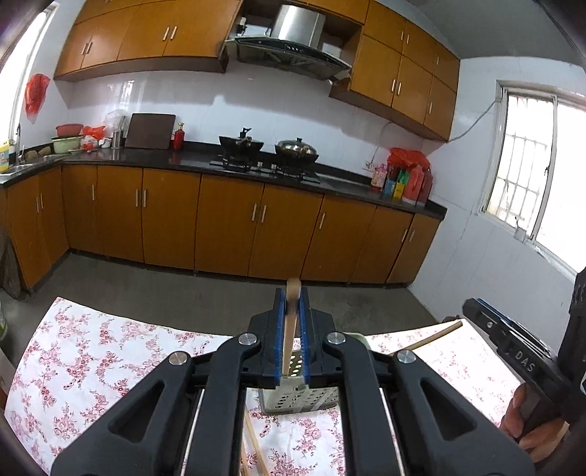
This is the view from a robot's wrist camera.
(1) Estimate depth: the point at (356, 187). Use a full sentence.
Solution: The distance between the camera and the point at (356, 187) comes out to 1.74 meters.
(2) Tell me the distance between the camera and the point at (460, 341). Use a full sentence.
Solution: Measured from the camera, the point at (460, 341) is 0.50 meters away.
(3) Could you tell me how far apart the point at (460, 341) and the point at (254, 306) really are? Use a full sentence.
Solution: As the crow flies, the point at (460, 341) to the point at (254, 306) is 1.18 meters.
(4) If I drew a straight line from the point at (178, 346) to the point at (356, 187), how long would it be? Use a full sentence.
Solution: Taking depth into account, the point at (178, 346) and the point at (356, 187) are 1.69 meters apart.
(5) I'm trying to figure out if the point at (328, 103) or the point at (254, 306) is closer to the camera. Which? Use a full sentence.
Solution: Comparing the point at (328, 103) and the point at (254, 306), the smaller distance from the camera belongs to the point at (254, 306).
(6) How much greater is the camera distance to the point at (238, 85) than to the point at (178, 346)? Use a full sentence.
Solution: Measured from the camera, the point at (238, 85) sits behind the point at (178, 346) by 1.13 meters.
